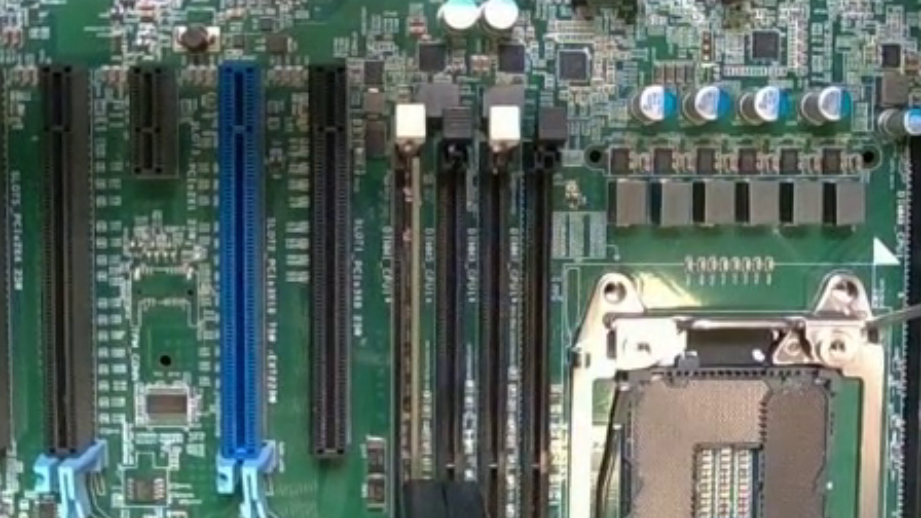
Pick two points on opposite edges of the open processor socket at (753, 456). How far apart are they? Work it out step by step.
Real size ≈ 7.6 cm
Endpoints: (572, 456), (880, 456)
Size in the image = 880 - 572 = 308 px
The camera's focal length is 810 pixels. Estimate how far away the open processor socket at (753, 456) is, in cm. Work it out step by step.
Distance from the camera = focal length · real size / size in the image = 810 · 7.6 / 308 = 20.0 cm
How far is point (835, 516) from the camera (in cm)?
19.7
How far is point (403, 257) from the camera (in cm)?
19.4
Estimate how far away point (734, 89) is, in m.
0.19
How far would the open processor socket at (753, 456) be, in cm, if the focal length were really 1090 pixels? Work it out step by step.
Distance from the camera = focal length · real size / size in the image = 1090 · 7.6 / 308 = 26.9 cm
